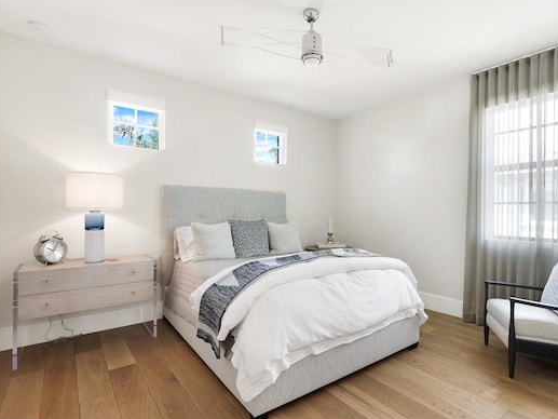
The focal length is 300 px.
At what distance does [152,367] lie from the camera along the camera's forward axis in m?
2.39

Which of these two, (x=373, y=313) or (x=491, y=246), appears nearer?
(x=373, y=313)

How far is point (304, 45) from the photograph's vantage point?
85.2 inches

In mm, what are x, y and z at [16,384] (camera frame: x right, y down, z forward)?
(-1751, 1183, 2191)

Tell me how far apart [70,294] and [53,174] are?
3.70ft

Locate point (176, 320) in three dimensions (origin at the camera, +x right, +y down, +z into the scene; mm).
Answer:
(-982, 1079, 3040)

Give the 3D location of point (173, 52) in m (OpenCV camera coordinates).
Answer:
(-0.99, -1.49, 2.97)

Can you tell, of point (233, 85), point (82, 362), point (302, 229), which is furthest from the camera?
point (302, 229)

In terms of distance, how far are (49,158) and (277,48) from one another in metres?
2.31

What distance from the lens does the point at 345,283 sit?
84.2 inches

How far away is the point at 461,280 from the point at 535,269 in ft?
2.55

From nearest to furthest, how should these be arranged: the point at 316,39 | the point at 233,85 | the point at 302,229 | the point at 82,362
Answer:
the point at 316,39 → the point at 82,362 → the point at 233,85 → the point at 302,229

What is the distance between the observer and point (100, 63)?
3168mm

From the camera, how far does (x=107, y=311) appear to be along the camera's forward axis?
315 cm

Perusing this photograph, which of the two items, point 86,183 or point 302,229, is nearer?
point 86,183

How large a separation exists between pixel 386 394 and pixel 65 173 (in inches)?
129

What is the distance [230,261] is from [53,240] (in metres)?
1.45

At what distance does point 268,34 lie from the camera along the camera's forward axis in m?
2.57

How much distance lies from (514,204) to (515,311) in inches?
46.4

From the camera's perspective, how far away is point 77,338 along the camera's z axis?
9.75 feet

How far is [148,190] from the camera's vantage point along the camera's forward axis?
3.37 m

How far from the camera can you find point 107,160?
3.17 meters

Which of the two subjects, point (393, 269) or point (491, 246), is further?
point (491, 246)
